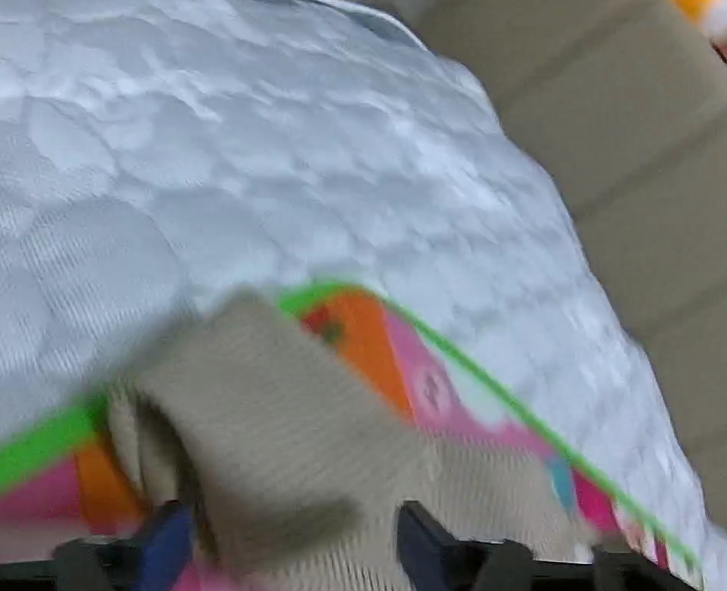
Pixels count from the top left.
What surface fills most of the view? A white quilted surface, like a mattress or bed cover, fills most of the view.
How much distance separates the camera from pixel (222, 210)? (Unit: millimetres) Number only. 324
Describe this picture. A beige ribbed cloth lies over a colourful green-edged mat on a white quilted surface, with dark gripper parts at the bottom edge and a beige panelled area at the upper right.
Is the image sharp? No, it is rather blurry.
distance from camera to pixel (114, 449)? (Unit: millimetres) Number only. 183
Need depth of the white quilted mattress near (136, 159) from the camera. (Unit: millimetres) Number only. 294
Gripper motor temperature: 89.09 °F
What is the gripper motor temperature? 89.09 °F
